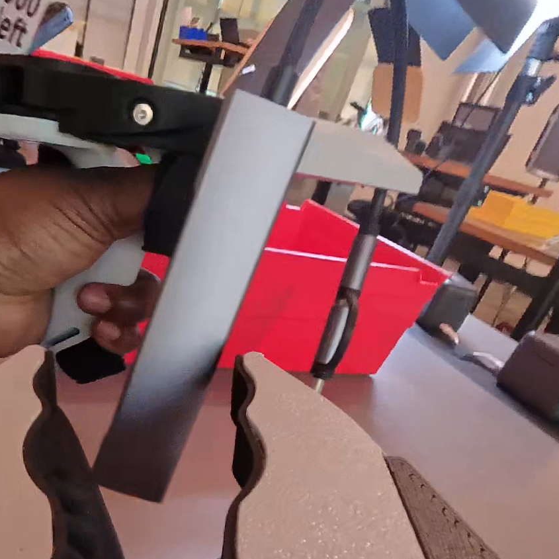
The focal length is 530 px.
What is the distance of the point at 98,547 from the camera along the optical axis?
185 mm

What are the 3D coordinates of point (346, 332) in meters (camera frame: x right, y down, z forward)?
(0.019, 0.018, 0.177)

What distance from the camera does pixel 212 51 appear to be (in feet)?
15.434

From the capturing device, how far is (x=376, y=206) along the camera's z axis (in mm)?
192

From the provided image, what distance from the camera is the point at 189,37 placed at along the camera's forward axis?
4895 mm

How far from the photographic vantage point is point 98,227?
0.174 m

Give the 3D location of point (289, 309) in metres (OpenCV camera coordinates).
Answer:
(0.004, 0.024, 0.412)

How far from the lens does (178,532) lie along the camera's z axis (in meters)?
0.234

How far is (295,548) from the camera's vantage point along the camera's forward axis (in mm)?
72

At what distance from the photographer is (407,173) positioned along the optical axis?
195 mm

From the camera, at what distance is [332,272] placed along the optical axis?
1.344 ft

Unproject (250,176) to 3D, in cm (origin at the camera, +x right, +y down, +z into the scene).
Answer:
(-0.8, -2.3, 13.5)
